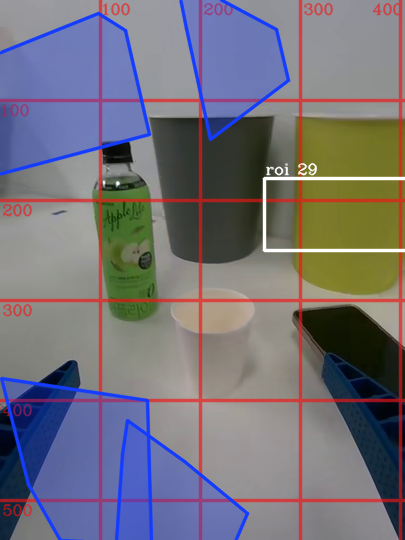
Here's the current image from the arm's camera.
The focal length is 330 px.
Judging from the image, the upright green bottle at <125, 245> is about 8.1 inches long.
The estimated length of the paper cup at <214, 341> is 3.7 inches.
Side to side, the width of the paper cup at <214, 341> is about 2.2 inches.
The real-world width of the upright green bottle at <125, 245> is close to 2.4 inches.
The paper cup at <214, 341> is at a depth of 10.2 inches.
